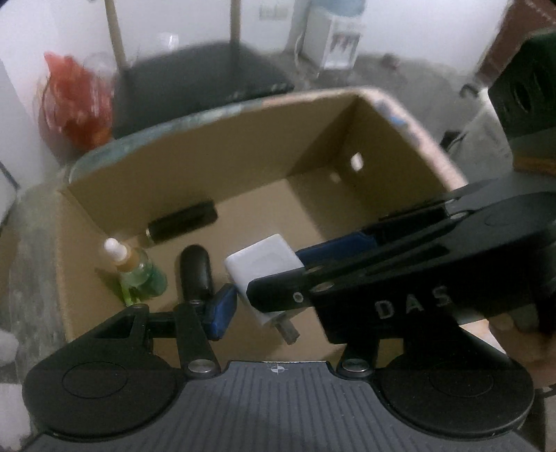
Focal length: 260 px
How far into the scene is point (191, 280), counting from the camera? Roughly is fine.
Maybe 24 cm.
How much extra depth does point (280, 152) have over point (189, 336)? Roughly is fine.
Point (280, 152) is farther by 18 cm.
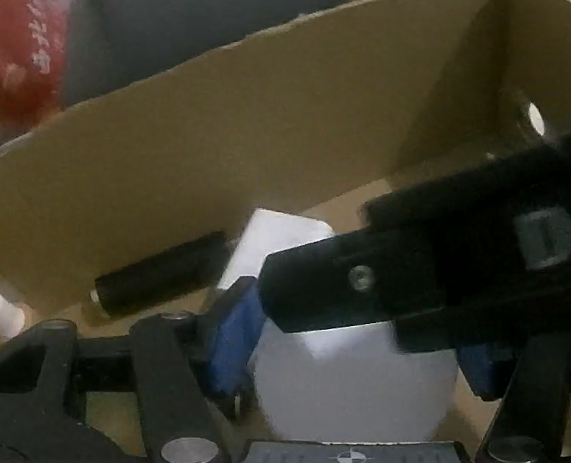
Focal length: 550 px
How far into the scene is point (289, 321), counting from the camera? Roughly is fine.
Maybe 11 cm.
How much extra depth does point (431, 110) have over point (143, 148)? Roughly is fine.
Point (431, 110) is farther by 4 cm.
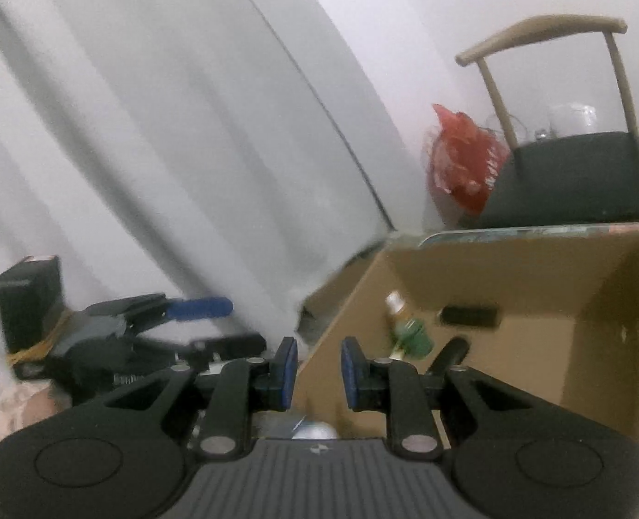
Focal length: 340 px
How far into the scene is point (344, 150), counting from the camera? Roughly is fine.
Maybe 133 cm.
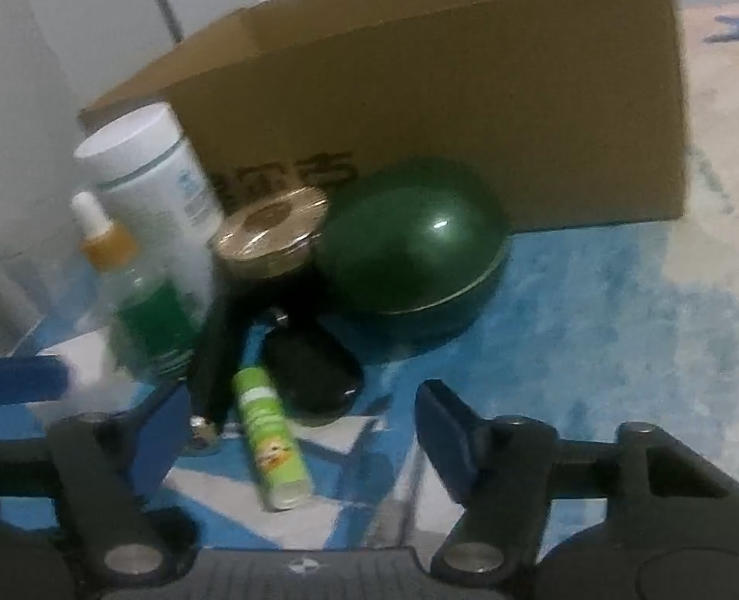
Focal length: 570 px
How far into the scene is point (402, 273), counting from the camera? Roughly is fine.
Maybe 22 cm.
